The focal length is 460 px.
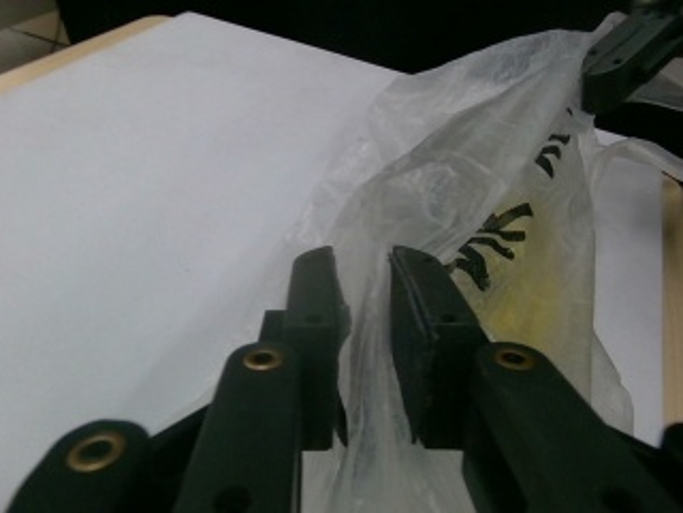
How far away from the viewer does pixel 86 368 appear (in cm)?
21.3

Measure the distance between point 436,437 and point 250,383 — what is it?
3.4 cm

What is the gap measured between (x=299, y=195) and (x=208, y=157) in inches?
3.05

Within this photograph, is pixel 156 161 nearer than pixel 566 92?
No

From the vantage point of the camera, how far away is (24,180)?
29.5 cm

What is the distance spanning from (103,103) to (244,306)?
23.8 centimetres

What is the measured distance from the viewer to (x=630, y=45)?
19.3 centimetres

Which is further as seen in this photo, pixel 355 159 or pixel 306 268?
pixel 355 159

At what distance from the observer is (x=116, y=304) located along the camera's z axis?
0.239m

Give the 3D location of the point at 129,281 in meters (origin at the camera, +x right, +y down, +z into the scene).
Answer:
(-0.118, 0.014, 0.250)

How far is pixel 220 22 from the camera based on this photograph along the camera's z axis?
0.496 metres

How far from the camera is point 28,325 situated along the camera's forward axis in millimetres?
224

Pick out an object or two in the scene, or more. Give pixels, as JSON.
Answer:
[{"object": "bag", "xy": [485, 182]}]

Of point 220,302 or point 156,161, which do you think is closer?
point 220,302

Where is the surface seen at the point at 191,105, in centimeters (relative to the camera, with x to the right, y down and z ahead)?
(-12.6, -12.5, 37.9)

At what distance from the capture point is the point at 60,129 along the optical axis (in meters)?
0.338

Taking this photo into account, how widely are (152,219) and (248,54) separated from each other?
24.4 cm

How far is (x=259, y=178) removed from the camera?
1.064ft
